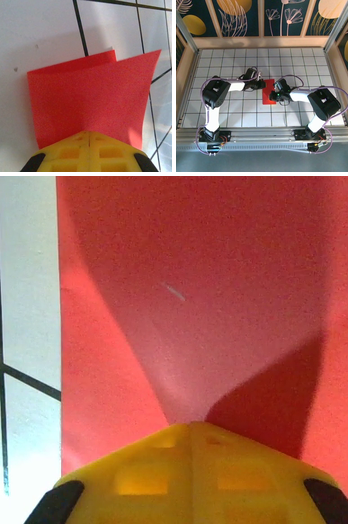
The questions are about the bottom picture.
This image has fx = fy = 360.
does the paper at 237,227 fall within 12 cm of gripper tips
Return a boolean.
True

